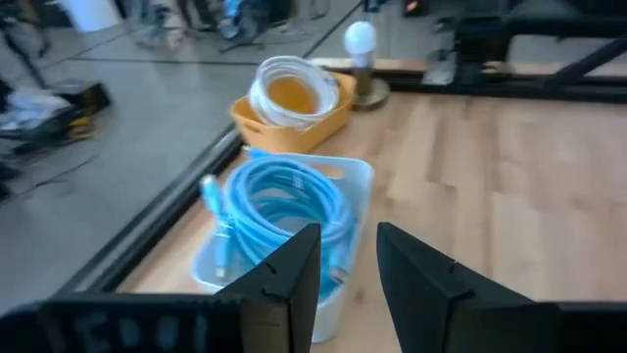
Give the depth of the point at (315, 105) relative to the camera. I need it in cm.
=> The distance from the camera to the point at (315, 105) is 60.0 centimetres.
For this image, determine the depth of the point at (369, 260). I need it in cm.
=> The camera sees the point at (369, 260) at a depth of 37.2 centimetres.
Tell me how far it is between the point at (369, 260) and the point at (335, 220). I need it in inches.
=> Between the point at (369, 260) and the point at (335, 220), the distance is 3.1 inches.
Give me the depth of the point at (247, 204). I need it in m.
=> The point at (247, 204) has a depth from the camera of 0.300 metres.
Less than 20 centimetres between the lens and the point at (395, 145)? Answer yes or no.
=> No
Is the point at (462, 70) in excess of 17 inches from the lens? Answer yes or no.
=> Yes
